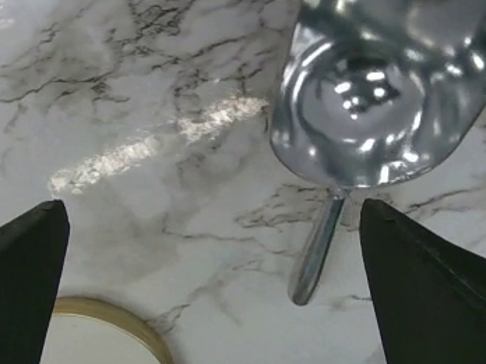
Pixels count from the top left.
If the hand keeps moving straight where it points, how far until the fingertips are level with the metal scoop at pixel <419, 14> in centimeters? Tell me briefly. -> 2.4 cm along the approach axis.
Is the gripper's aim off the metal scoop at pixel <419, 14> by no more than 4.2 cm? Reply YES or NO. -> NO
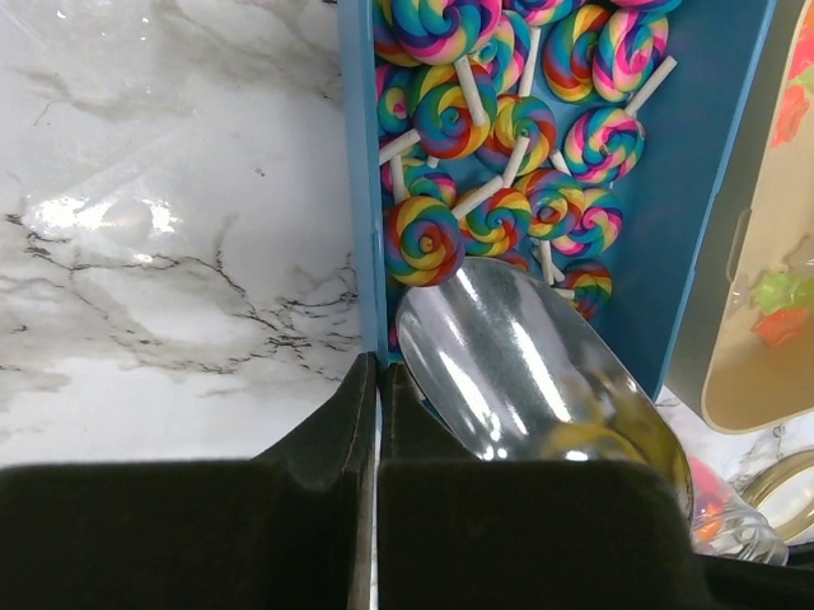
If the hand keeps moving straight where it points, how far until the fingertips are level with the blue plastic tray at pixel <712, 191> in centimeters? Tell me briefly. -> 3.5 cm along the approach axis.
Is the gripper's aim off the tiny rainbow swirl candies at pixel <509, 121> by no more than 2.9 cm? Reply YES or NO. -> NO
